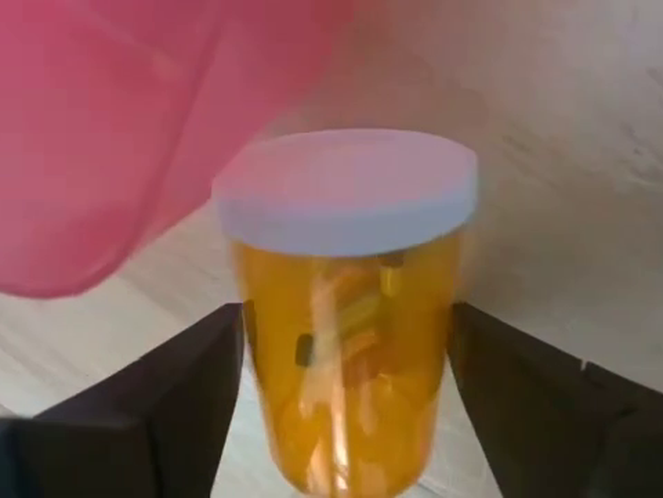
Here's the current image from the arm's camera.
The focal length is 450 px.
Between pixel (308, 385) and the red basket at (32, 139), what's closest to the camera?
(A) pixel (308, 385) (B) the red basket at (32, 139)
(A) pixel (308, 385)
Depth estimate for the bottle at (343, 305), please.
(A) 5.4 cm (B) 3.4 cm (C) 2.1 cm (D) 8.8 cm
(D) 8.8 cm
From the red basket at (32, 139), how far is pixel (419, 257)?
(A) 11.0 cm (B) 31.8 cm (C) 18.7 cm (D) 6.5 cm
(A) 11.0 cm
Please report the distance between the lens and pixel (224, 147).
(A) 10.4 cm (B) 6.2 cm
(A) 10.4 cm
